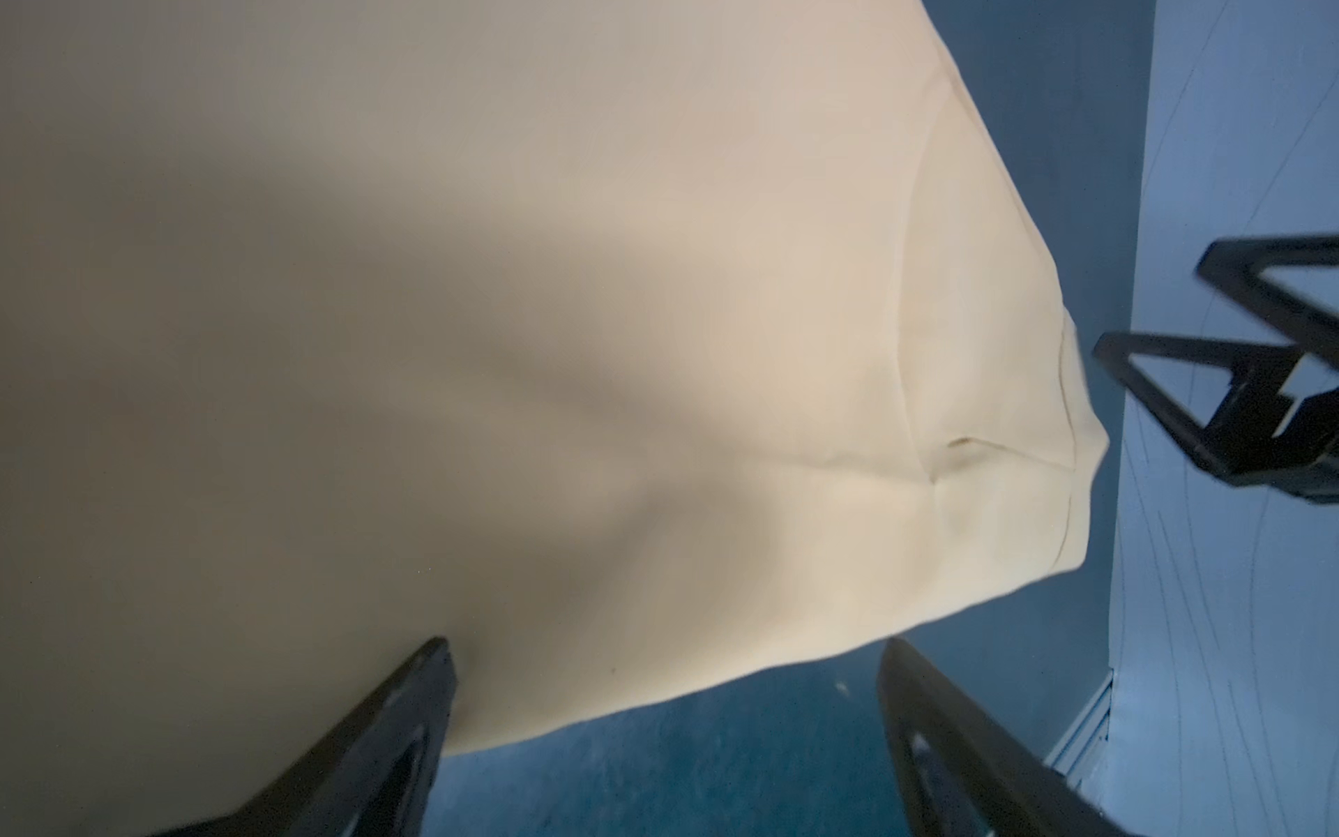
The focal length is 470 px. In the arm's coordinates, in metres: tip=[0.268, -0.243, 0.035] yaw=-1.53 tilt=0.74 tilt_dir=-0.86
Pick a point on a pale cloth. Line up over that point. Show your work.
Pale cloth: at (546, 333)
Spot straight below the gripper: (603, 631)
Error right in the picture ≈ -0.014 m
Error up in the picture ≈ 0.066 m
Picture right, in the arm's axes = (cos(yaw), sin(yaw)) = (cos(-1.53), sin(-1.53)) = (0.041, -0.999)
Picture up, in the arm's axes = (-sin(yaw), cos(yaw)) = (0.999, 0.041)
Move = error right × picture right + error up × picture up = -0.014 × (0.041, -0.999) + 0.066 × (0.999, 0.041) = (0.065, 0.017) m
New position = tip + move = (0.268, -0.243) + (0.065, 0.017) = (0.333, -0.226) m
Length of the move = √(0.065² + 0.017²) = 0.067 m
Lined up to begin with (within 0.02 m)? 0.067 ≥ 0.02, so no
